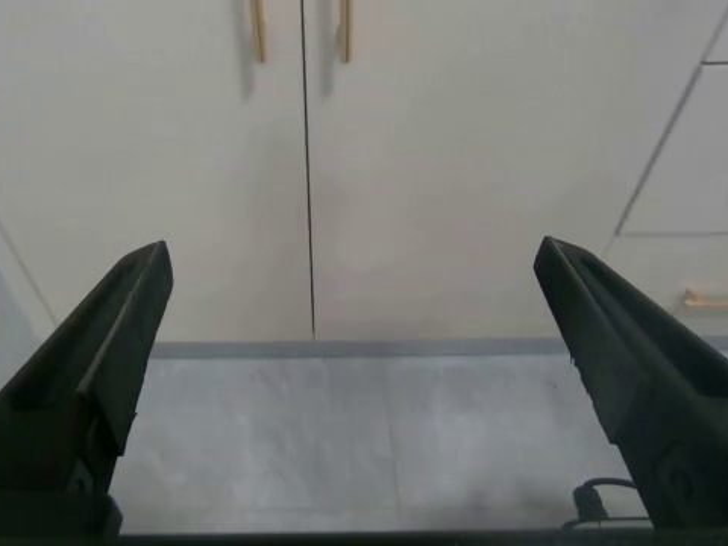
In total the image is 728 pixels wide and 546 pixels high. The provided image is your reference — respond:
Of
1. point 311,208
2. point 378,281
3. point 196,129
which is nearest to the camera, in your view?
point 196,129

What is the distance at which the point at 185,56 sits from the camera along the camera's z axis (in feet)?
1.561

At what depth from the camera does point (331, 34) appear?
1.559 ft

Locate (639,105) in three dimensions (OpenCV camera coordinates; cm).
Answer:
(29.5, -18.1, 56.3)

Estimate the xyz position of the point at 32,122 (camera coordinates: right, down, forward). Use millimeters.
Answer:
(-361, -165, 505)

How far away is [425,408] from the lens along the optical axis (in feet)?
2.766

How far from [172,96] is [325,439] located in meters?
0.554

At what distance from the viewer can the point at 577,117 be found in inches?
22.31

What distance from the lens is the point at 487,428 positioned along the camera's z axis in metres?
0.823

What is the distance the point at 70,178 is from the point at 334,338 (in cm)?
44.3

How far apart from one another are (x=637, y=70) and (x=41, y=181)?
2.206 ft

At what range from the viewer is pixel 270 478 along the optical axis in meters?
0.739

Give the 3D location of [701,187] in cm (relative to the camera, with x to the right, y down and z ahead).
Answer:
(41.5, -10.6, 65.1)

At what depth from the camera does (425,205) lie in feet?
2.067

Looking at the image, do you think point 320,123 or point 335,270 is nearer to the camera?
point 320,123

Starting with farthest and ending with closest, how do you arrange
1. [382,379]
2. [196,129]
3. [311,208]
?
1. [382,379]
2. [311,208]
3. [196,129]

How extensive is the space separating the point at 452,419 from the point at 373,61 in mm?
579

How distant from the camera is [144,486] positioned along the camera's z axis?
711 mm

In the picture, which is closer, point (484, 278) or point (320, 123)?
point (320, 123)

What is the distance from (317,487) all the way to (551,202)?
0.518 m

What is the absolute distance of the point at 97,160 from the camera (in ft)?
1.781

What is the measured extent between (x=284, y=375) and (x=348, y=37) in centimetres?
59.0

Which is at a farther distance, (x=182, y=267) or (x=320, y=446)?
(x=320, y=446)
